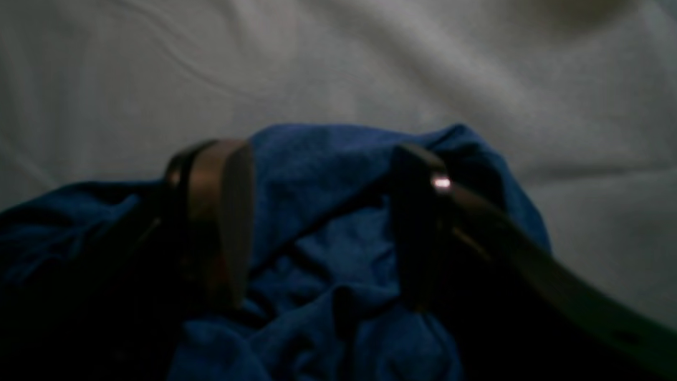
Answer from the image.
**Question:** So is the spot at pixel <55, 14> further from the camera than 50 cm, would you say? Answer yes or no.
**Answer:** no

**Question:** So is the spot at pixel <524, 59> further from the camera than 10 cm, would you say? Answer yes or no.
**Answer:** yes

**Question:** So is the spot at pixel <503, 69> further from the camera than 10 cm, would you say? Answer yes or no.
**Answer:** yes

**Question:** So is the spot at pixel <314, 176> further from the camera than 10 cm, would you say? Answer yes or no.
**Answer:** yes

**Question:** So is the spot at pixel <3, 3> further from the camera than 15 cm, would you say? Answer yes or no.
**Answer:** yes

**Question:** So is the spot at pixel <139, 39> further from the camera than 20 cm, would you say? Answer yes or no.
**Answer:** yes

